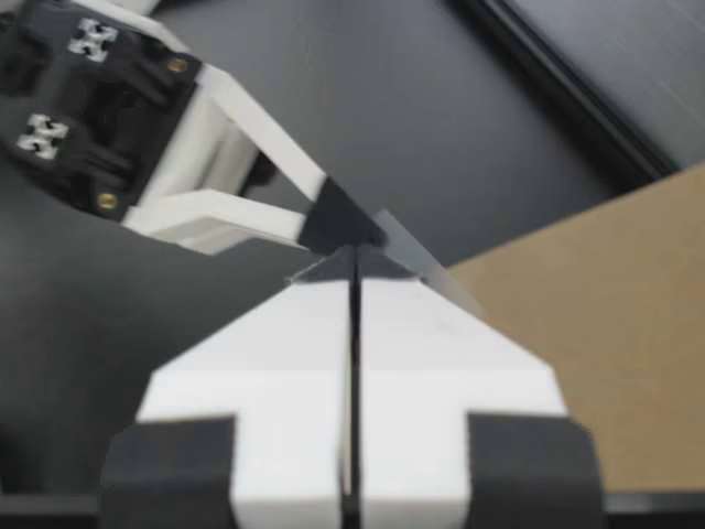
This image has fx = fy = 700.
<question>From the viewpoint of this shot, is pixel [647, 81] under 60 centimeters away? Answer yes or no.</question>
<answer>Yes.</answer>
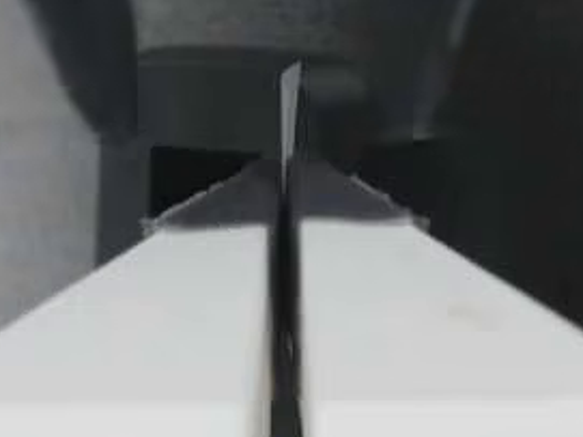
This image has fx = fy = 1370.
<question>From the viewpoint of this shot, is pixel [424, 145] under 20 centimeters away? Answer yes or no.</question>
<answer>No.</answer>
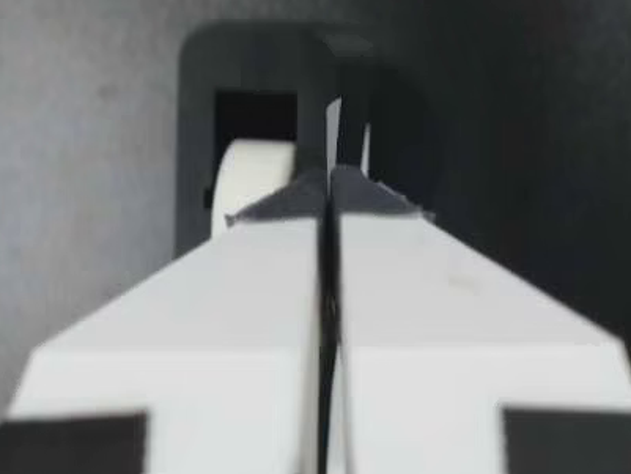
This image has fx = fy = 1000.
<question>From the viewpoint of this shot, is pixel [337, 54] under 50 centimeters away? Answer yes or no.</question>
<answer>Yes.</answer>
